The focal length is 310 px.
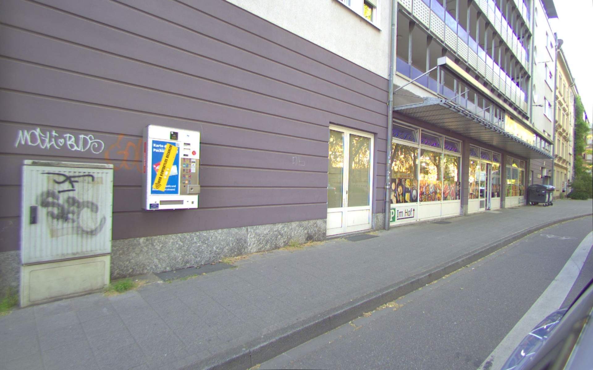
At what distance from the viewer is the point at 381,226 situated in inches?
317

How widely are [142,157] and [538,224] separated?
12704 millimetres

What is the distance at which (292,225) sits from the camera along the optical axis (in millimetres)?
5859

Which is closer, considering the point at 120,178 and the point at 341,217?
the point at 120,178

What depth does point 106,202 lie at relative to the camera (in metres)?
3.42

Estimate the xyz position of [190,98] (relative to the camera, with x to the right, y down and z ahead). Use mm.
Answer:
(-1469, -1157, 4427)

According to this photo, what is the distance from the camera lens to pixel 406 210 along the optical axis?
9.27 meters

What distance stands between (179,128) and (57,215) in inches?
69.4

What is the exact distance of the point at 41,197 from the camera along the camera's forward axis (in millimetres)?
3038

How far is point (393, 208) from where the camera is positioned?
8732 mm

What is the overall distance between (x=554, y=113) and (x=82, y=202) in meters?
37.5

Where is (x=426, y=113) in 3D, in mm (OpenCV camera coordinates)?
(3877, -1893, 8841)

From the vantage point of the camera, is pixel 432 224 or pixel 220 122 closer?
pixel 220 122

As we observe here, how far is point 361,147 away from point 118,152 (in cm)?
548

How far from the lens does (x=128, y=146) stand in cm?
387

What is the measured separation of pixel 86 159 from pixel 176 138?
3.38ft

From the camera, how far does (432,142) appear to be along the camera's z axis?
1256cm

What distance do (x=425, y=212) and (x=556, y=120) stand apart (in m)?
29.3

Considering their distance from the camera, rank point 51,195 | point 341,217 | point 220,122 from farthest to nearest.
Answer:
point 341,217, point 220,122, point 51,195

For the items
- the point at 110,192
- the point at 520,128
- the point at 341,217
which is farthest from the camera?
the point at 520,128

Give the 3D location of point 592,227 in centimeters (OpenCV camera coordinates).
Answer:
(1076, 160, 1102)

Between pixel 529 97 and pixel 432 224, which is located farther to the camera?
pixel 529 97

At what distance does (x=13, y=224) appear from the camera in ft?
10.2
